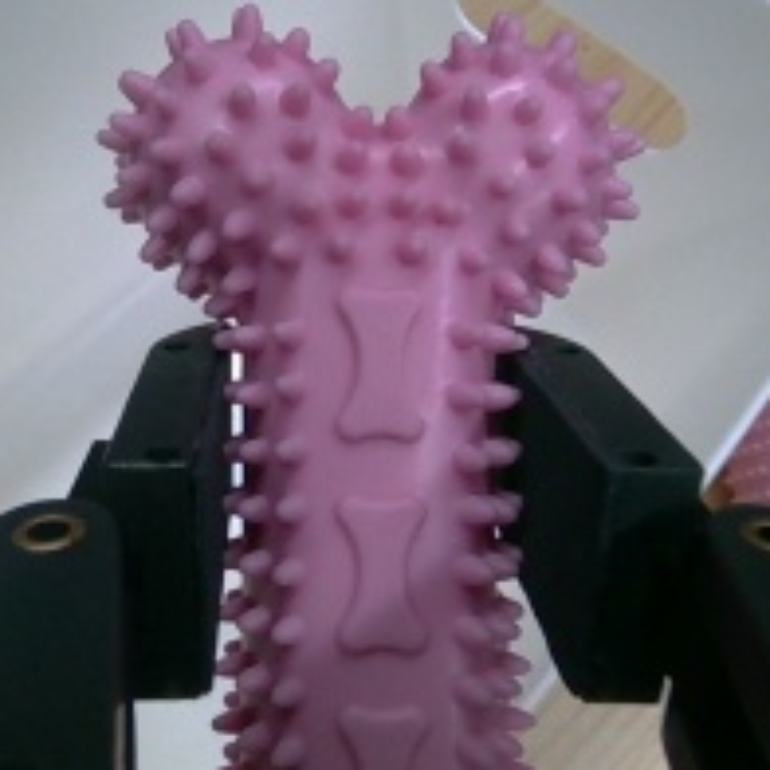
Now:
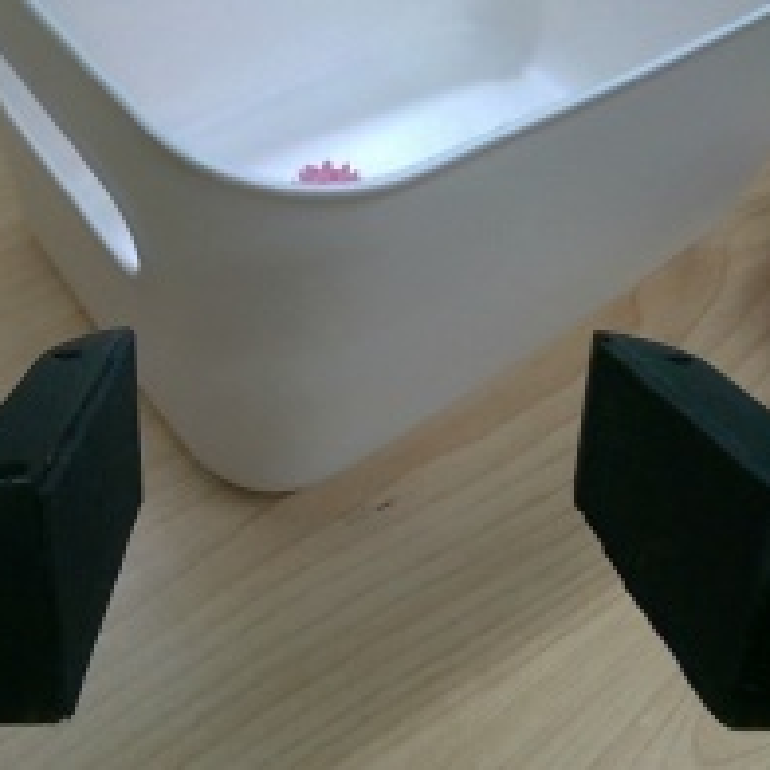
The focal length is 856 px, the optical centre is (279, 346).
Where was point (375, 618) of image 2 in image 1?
out of view
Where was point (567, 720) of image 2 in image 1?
out of view
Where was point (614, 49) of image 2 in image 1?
hidden
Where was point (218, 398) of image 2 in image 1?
out of view
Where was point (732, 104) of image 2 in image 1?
hidden
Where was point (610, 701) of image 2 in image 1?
out of view
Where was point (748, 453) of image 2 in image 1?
on the gripper
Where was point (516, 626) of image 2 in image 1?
out of view
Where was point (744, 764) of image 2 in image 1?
out of view
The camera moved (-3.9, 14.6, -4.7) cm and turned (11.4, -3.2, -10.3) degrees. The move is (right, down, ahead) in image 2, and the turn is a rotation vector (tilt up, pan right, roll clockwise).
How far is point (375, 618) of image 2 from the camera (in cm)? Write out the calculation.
Same point in image 1: out of view, so can't triangulate
Estimated depth ~ 25.4 cm
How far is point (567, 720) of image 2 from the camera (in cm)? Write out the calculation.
Same point in image 1: out of view, so can't triangulate
Estimated depth ~ 24.2 cm
